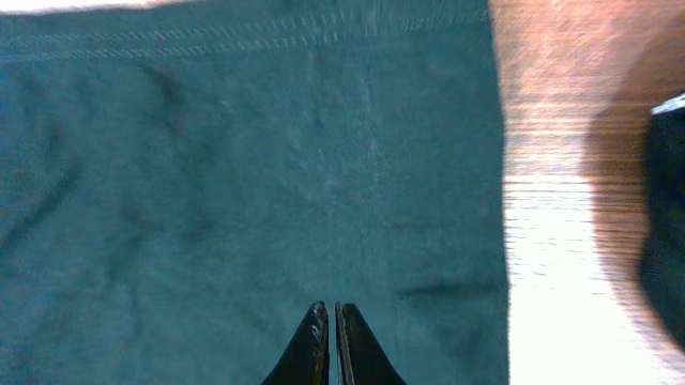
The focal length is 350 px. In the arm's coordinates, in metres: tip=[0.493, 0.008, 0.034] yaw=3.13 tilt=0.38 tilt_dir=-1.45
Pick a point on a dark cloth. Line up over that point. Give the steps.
Dark cloth: at (661, 265)
Where the gripper would land: (344, 276)
Error right in the image ≈ 0.109 m
Error up in the image ≈ 0.009 m
Image right, in the arm's axes = (cos(yaw), sin(yaw)) = (cos(3.13), sin(3.13)) = (-1.000, 0.012)
Image up, in the arm's axes = (-sin(yaw), cos(yaw)) = (-0.012, -1.000)
Move = error right × image right + error up × image up = 0.109 × (-1.000, 0.012) + 0.009 × (-0.012, -1.000) = (-0.109, -0.008) m
Target = tip + move = (0.493, 0.008) + (-0.109, -0.008) = (0.384, 0.000) m
Length of the move = √((-0.109)² + (-0.008)²) = 0.109 m
Lined up before moving (within 0.02 m)? 0.109 ≥ 0.02, so no
